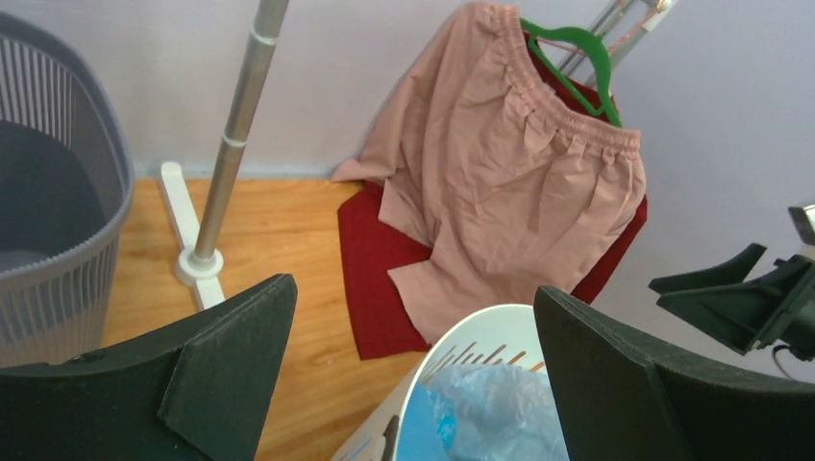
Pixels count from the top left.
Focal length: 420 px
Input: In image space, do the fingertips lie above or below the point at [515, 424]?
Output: above
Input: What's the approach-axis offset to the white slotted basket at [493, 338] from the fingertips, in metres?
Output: 0.116
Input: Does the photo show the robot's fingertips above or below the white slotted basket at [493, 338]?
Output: above
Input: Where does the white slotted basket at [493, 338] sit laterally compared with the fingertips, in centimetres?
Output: right by 8.1
